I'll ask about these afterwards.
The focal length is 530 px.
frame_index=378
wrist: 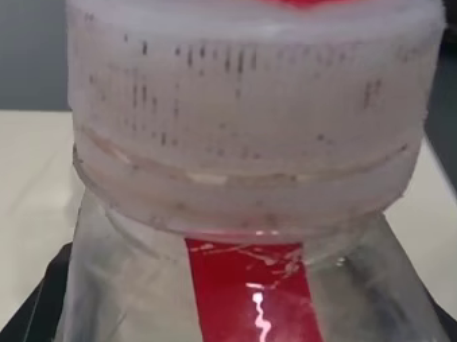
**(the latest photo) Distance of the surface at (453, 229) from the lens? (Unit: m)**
0.456 metres

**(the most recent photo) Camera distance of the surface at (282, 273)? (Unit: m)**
0.061 metres

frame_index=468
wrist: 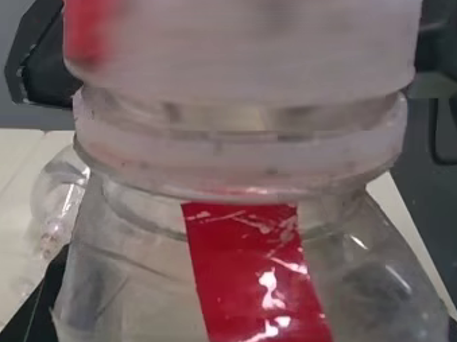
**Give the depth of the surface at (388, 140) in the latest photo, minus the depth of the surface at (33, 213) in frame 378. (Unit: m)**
-0.380 metres

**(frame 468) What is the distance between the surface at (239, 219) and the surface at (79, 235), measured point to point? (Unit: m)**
0.021 metres

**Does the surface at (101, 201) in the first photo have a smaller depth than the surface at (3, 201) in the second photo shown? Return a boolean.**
true

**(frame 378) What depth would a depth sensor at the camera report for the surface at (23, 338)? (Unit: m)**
0.064 metres

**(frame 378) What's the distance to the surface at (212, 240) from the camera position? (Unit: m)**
0.060 metres

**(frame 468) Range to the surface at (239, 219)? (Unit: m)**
0.062 metres

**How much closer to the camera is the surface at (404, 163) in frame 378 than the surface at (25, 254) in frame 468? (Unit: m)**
0.370 metres

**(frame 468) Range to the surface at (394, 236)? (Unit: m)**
0.072 metres

